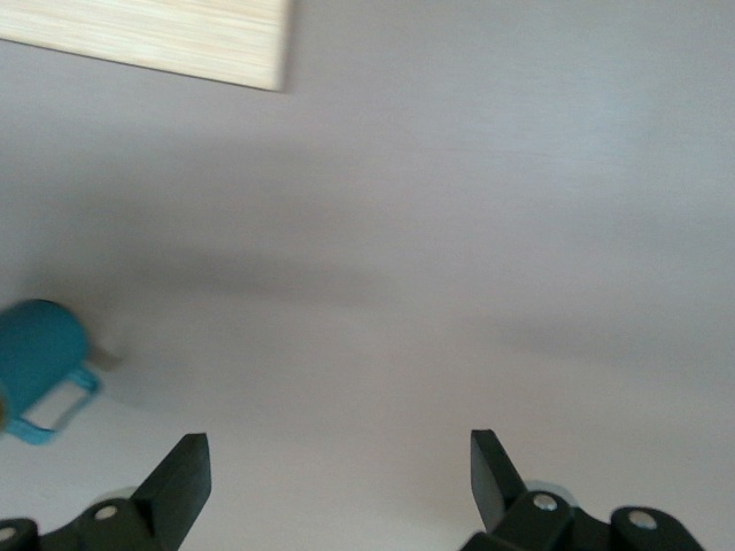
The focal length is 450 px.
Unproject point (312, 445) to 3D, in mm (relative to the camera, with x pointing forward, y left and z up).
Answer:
(418, 54, -159)

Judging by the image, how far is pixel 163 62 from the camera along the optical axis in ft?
1.038

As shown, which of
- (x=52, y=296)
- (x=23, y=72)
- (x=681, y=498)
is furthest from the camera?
(x=681, y=498)

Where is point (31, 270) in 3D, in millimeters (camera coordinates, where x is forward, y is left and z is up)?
(372, 286, 6)

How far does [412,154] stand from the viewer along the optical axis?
1.113 feet

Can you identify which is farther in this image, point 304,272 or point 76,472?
point 76,472

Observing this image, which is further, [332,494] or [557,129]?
[332,494]

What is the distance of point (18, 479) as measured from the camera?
0.437m

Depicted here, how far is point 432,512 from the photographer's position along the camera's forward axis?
1.439 feet

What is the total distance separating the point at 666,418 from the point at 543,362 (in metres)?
0.131

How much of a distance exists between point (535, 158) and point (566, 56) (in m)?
0.073

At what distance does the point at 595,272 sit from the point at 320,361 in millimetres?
243

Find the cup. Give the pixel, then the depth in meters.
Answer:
[40, 362], 0.329 meters

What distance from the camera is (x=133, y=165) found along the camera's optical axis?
34.6cm

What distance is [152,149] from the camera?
0.342 m

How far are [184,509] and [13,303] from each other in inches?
14.24

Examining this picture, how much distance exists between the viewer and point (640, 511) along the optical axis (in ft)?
0.317

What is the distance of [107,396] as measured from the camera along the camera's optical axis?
0.408 m
